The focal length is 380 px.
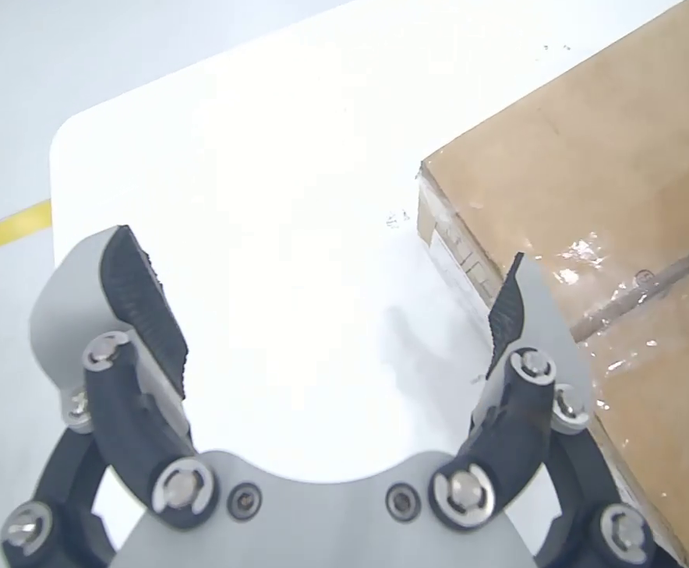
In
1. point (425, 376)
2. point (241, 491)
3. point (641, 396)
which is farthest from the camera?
point (425, 376)

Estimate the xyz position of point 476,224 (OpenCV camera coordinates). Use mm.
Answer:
(72, -32, 202)

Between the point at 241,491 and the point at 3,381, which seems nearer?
the point at 241,491

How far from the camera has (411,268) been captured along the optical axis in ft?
1.214

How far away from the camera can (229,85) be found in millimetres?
422

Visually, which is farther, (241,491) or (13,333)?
(13,333)

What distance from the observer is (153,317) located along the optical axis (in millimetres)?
100

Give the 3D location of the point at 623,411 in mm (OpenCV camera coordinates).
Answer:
(131, 60, 181)

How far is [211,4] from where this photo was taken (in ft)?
3.969

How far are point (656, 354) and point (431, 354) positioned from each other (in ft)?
0.634

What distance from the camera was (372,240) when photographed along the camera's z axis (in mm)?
379

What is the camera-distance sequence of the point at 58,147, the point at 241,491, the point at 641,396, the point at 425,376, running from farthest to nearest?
the point at 58,147, the point at 425,376, the point at 641,396, the point at 241,491

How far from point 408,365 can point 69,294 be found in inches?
12.46

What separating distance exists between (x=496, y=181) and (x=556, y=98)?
6.1 cm

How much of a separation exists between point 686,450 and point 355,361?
0.243m

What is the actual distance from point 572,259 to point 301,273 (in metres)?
0.251

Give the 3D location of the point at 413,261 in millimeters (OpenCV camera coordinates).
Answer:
(68, -23, 370)

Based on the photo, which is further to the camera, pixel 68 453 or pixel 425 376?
pixel 425 376

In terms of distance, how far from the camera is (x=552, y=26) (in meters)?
0.370

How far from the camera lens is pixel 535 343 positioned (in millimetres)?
92

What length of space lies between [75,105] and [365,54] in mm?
1374

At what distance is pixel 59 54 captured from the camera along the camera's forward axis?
1282 millimetres

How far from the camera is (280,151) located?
40.4 centimetres
